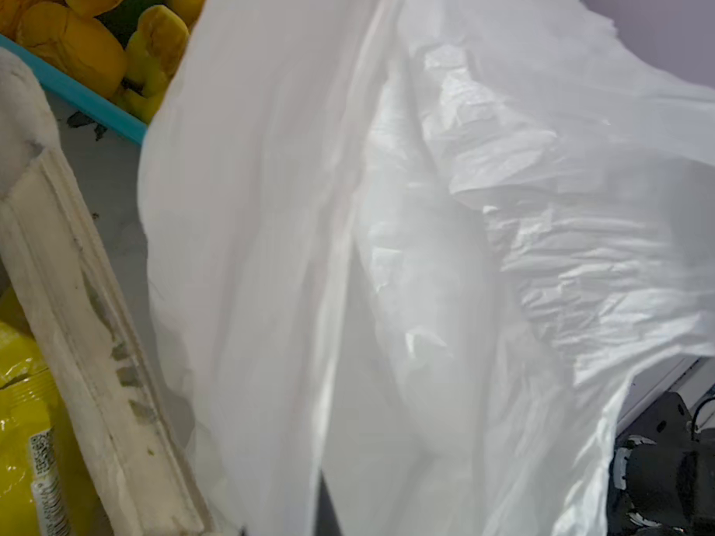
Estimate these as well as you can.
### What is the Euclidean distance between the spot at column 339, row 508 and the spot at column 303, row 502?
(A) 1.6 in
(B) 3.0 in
B

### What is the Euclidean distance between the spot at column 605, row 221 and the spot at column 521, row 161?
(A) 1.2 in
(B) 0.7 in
A

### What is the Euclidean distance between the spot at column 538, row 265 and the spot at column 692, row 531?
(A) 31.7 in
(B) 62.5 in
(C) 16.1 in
C

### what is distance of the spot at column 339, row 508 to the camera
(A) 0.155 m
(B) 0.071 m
A

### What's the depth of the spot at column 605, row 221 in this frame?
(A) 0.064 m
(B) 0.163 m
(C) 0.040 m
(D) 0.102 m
B

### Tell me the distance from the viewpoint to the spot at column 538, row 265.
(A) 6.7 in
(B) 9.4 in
A

